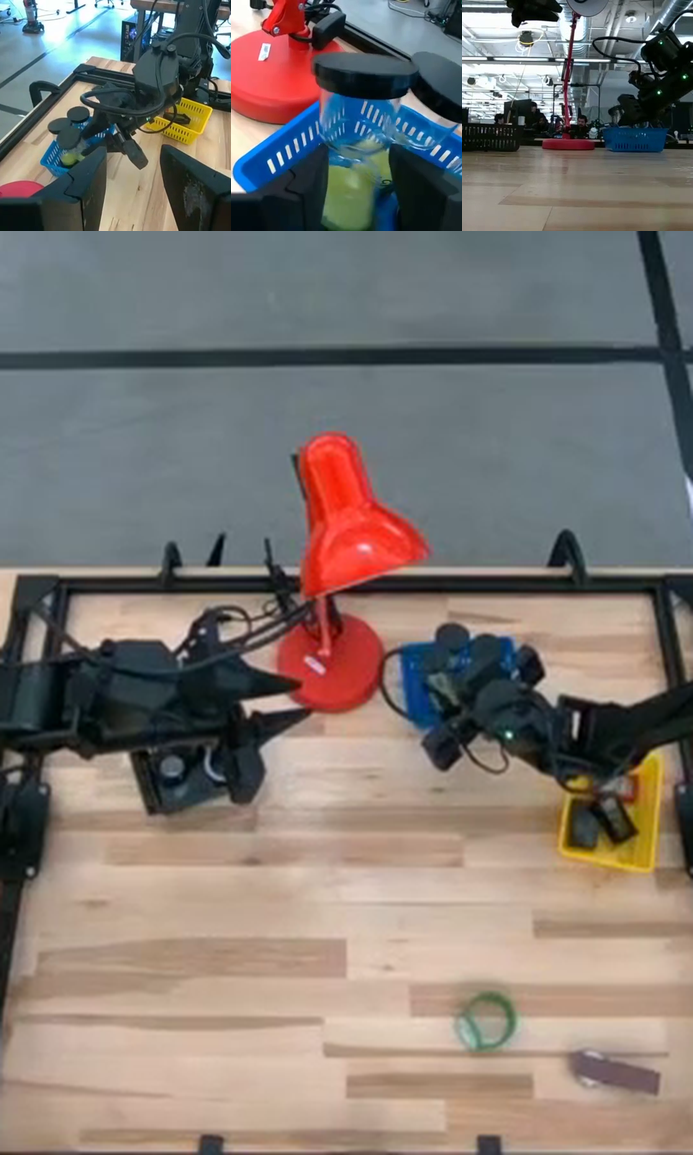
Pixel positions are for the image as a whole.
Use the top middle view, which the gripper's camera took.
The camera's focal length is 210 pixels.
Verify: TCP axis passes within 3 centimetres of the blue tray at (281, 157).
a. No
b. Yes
a

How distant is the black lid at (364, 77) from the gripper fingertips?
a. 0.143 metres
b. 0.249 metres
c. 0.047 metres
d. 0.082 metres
c

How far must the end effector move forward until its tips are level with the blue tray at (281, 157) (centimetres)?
1.7 centimetres

